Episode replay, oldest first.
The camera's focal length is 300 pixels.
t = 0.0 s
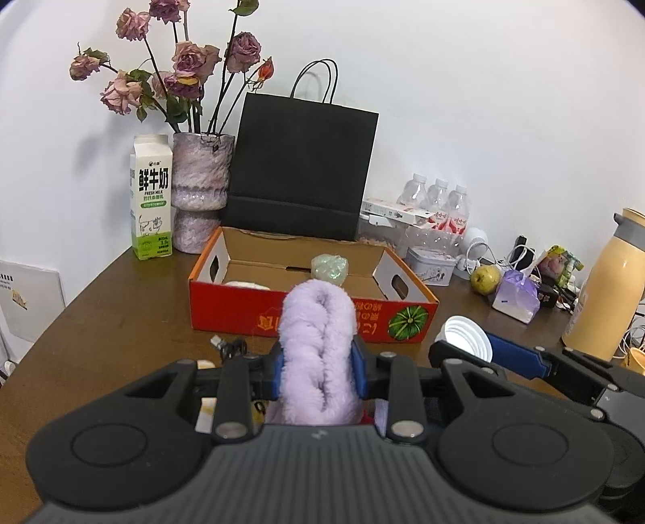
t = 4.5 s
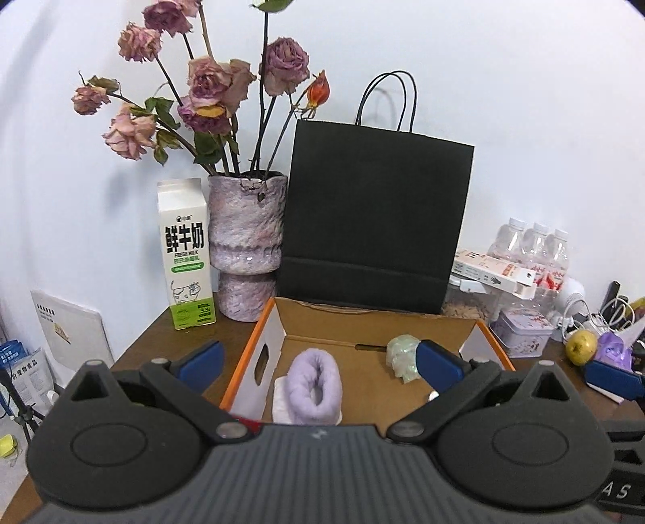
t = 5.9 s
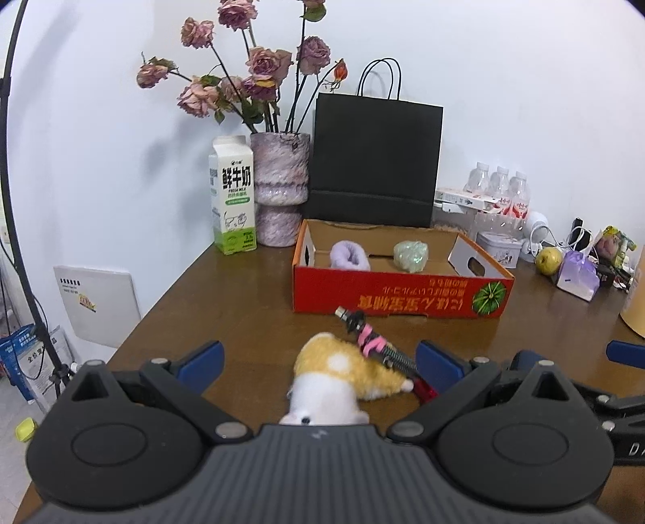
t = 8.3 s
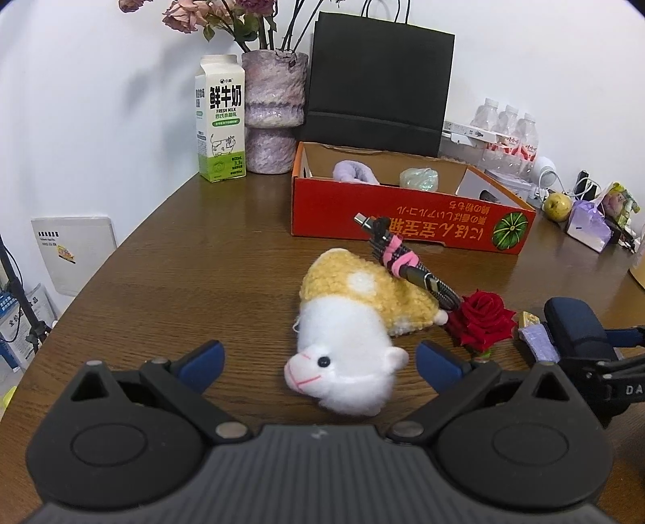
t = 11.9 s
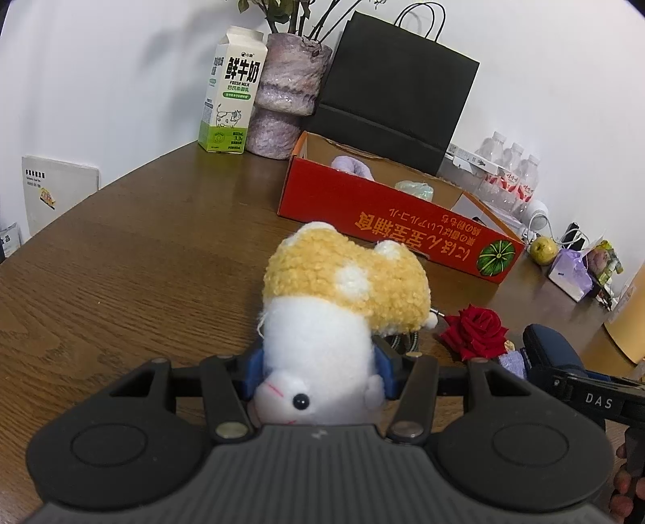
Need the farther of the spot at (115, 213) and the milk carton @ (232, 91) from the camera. The milk carton @ (232, 91).
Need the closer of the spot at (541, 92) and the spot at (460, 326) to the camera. The spot at (460, 326).
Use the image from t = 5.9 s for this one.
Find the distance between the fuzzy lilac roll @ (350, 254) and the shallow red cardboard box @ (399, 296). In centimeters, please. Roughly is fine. Approximately 11 cm.
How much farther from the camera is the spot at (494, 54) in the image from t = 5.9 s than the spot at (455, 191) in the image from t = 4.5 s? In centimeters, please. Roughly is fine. 14 cm.
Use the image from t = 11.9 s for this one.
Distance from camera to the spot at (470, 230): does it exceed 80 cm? Nope.
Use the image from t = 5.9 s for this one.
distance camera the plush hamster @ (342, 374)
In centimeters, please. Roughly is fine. Approximately 24 cm.
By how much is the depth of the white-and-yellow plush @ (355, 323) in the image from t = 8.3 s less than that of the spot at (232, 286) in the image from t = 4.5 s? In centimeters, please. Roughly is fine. 30 cm.
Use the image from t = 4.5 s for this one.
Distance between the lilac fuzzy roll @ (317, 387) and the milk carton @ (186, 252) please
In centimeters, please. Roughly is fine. Approximately 27 cm.
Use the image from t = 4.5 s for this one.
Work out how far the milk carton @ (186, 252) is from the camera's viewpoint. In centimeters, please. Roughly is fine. Approximately 41 cm.
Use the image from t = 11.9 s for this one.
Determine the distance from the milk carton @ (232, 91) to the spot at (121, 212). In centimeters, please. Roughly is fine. Approximately 30 cm.
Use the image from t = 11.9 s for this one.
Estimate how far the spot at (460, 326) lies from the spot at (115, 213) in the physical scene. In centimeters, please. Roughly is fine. Approximately 33 cm.
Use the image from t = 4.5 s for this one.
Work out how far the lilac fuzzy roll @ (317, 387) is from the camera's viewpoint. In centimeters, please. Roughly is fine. Approximately 29 cm.
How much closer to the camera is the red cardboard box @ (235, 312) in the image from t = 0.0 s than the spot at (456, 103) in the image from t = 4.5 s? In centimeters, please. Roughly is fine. 8 cm.
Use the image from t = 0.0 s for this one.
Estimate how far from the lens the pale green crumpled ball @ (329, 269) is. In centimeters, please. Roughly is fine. Approximately 50 cm.
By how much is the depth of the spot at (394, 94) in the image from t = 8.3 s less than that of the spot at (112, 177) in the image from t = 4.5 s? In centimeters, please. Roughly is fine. 7 cm.
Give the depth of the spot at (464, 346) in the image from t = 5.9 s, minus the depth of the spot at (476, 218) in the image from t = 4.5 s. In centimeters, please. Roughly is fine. -15 cm.
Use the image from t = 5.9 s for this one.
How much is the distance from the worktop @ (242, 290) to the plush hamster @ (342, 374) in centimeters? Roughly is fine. Approximately 27 cm.
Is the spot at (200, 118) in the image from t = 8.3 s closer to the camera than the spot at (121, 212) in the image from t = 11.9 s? Nope.
